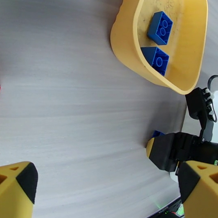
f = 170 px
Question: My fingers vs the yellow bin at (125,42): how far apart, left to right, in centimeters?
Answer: About 2.6 centimeters to the right.

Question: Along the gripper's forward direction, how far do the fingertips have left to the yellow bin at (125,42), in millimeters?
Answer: 137 millimeters more.

